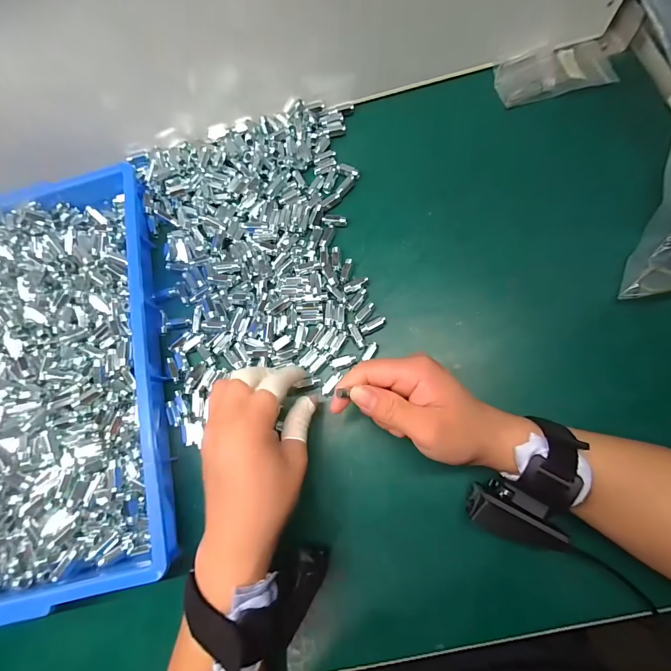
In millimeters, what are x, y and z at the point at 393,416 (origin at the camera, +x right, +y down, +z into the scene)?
(43, 60, 248)

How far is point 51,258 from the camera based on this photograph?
1.233 feet

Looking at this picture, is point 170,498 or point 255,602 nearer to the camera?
point 255,602

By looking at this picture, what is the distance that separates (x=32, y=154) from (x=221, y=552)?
1.713 m

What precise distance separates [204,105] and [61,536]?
0.480 metres

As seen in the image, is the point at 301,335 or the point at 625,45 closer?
the point at 301,335

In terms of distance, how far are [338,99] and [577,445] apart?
1.447 feet

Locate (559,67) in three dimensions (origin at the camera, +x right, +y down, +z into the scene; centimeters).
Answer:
(26.2, -31.2, 39.2)

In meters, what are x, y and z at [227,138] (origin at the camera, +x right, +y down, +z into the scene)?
(-0.132, -0.241, 0.413)

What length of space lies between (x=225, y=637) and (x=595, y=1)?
2.264 ft

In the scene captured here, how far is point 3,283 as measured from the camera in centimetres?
36.5

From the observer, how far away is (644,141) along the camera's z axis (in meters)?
0.352

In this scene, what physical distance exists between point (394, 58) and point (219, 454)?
0.498 m

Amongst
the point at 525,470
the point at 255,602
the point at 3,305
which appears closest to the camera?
the point at 255,602

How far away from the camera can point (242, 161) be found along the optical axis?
0.408 m

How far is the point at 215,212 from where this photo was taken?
0.397m

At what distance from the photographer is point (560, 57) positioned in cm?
39.7

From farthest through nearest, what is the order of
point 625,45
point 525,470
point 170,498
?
point 625,45 > point 170,498 > point 525,470

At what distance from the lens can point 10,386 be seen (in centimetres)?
33.0

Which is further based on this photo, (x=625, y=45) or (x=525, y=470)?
(x=625, y=45)

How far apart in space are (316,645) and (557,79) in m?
0.635

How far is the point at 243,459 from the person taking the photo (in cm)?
23.4

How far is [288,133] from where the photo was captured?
15.86 inches
